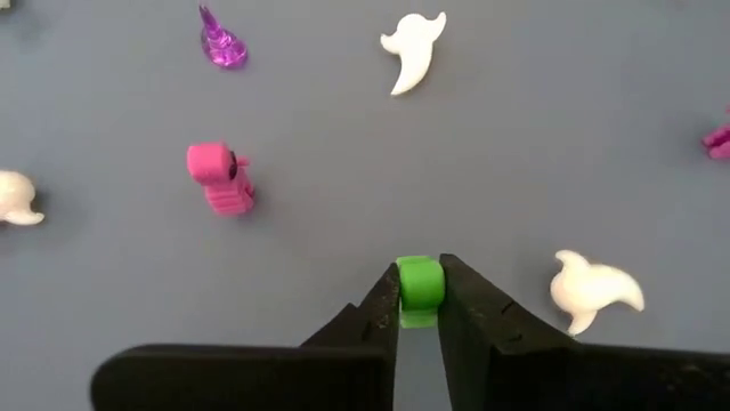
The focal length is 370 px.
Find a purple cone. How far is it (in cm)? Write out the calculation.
Location: (219, 42)
Opposite edges: (204, 52), (226, 29)
Size in the image = sqrt((226 - 204)**2 + (52 - 29)**2) = 32 px
Actual size ~ 1.3 cm
Distance = focal length * actual size / size in the image = 370 * 1.3 / 32 = 15.0 cm
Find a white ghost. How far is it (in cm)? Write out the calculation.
Location: (593, 290)
Opposite edges: (552, 299), (624, 271)
Size in the image = sqrt((624 - 552)**2 + (299 - 271)**2) = 77 px
Actual size ~ 2.5 cm
Distance = focal length * actual size / size in the image = 370 * 2.5 / 77 = 12.0 cm
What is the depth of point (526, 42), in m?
0.15
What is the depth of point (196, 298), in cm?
12.1
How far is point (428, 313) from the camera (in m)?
0.09
